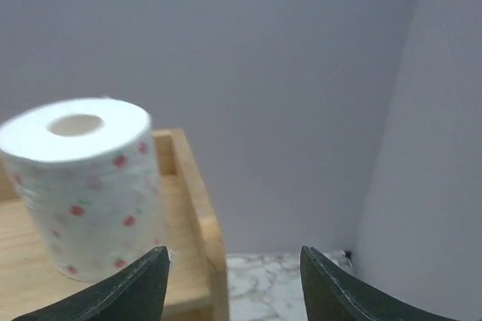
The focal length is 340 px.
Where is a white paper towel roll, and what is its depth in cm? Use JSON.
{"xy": [79, 156], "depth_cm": 21.5}
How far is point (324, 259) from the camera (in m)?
0.123
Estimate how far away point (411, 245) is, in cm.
65.2
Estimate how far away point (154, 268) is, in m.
0.125
